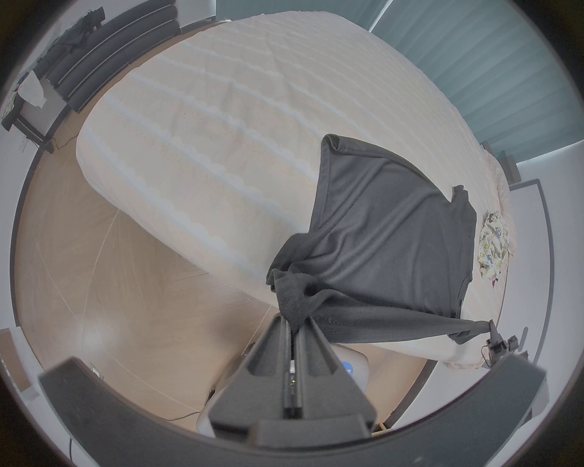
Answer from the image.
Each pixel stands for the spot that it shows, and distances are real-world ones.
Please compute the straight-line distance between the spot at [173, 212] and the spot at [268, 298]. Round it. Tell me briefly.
About 0.16 m apart.
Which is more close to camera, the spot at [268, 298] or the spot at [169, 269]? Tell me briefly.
The spot at [268, 298] is closest.
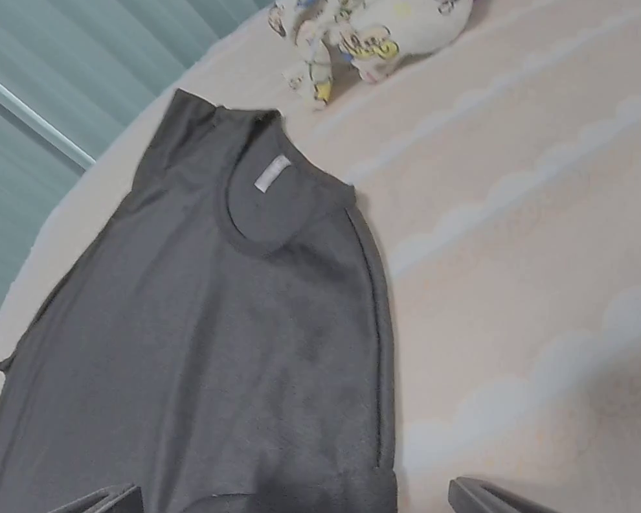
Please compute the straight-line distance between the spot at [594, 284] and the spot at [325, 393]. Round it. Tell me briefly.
About 0.11 m apart.
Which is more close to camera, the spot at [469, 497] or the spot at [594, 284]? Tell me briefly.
The spot at [469, 497] is closest.
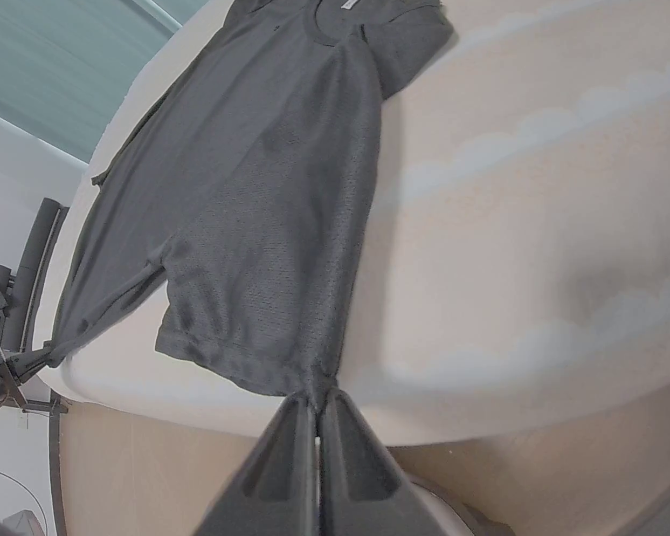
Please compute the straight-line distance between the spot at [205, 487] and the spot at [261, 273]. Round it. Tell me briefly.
About 0.87 m apart.
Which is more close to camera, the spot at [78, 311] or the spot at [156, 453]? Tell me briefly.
The spot at [78, 311] is closest.
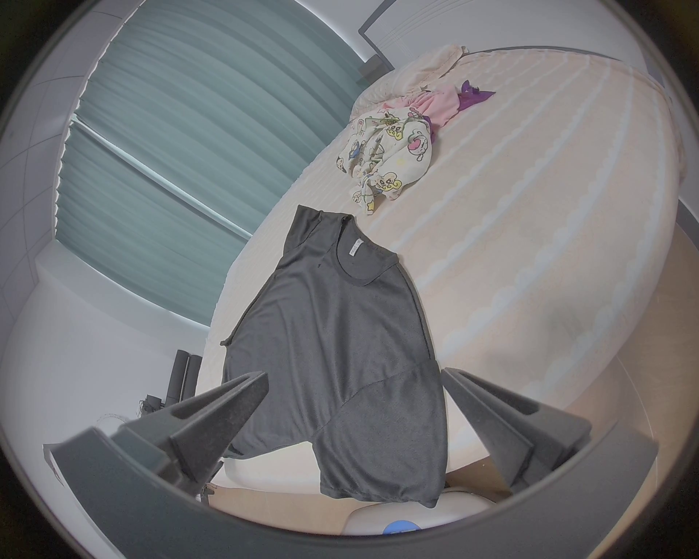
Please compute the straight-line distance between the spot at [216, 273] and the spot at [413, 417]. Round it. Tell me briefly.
About 2.23 m apart.
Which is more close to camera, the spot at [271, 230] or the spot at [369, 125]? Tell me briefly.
The spot at [369, 125] is closest.
